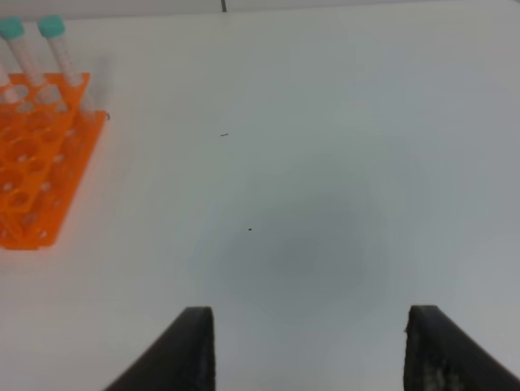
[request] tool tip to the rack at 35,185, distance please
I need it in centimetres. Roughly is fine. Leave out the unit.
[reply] 38
